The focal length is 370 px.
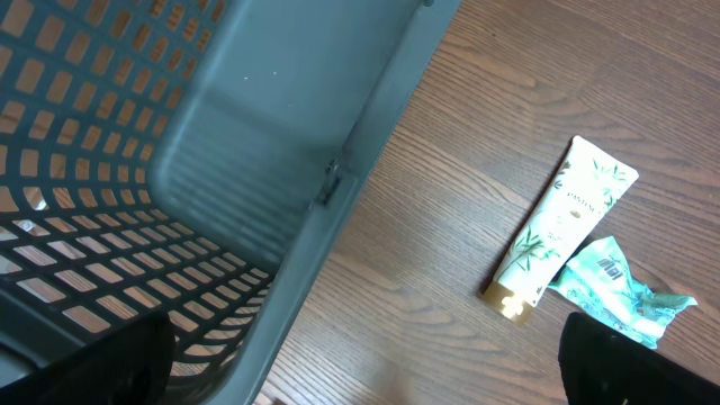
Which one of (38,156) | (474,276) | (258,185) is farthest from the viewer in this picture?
(258,185)

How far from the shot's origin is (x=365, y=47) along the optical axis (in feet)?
1.447

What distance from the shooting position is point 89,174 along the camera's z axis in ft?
1.191

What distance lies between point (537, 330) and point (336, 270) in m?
0.238

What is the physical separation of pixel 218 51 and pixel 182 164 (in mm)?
151

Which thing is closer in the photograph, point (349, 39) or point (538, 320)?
point (538, 320)

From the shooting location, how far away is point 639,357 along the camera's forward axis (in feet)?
0.225

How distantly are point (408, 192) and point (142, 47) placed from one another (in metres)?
0.319

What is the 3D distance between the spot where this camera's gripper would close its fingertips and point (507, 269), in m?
0.330

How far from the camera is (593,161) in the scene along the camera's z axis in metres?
0.398

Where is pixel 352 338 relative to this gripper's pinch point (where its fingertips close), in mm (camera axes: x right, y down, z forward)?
(-10, 126, 340)

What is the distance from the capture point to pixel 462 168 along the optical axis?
1.396ft

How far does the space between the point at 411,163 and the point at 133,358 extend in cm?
38.2

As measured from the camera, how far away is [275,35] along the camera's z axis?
45.5 centimetres

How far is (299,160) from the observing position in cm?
44.6

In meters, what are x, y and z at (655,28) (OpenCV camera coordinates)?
(0.329, -0.196, 0.405)

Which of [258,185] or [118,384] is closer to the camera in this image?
[118,384]

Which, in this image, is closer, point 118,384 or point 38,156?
point 118,384

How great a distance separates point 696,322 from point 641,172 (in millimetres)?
171

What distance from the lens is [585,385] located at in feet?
0.272

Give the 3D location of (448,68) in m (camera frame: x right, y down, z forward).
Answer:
(0.102, -0.161, 0.431)

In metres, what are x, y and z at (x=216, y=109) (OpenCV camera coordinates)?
(-0.184, -0.119, 0.461)

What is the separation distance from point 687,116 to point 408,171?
311 millimetres

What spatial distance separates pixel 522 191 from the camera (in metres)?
0.417

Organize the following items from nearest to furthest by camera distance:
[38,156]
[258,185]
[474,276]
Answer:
1. [38,156]
2. [474,276]
3. [258,185]

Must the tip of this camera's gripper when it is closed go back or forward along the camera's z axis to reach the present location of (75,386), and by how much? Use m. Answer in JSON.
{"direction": "back", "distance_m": 0.034}

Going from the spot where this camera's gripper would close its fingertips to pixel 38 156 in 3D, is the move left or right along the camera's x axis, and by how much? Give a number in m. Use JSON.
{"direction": "left", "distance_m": 0.274}
